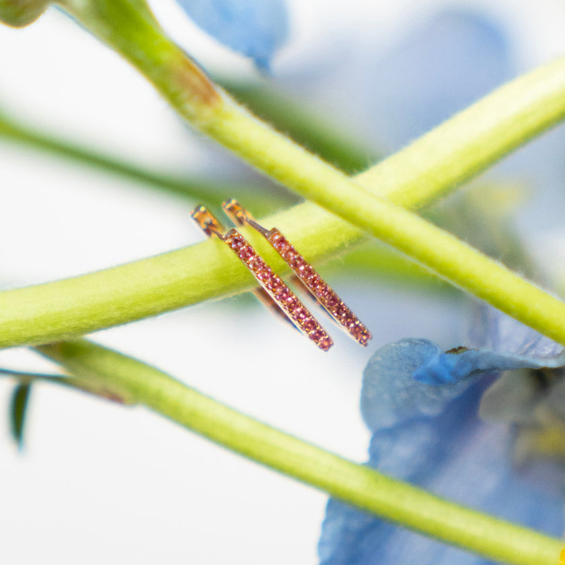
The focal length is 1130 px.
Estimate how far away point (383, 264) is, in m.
0.117
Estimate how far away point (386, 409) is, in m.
0.088
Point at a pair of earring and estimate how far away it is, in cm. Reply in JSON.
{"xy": [274, 282], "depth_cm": 8.5}
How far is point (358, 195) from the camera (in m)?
0.073
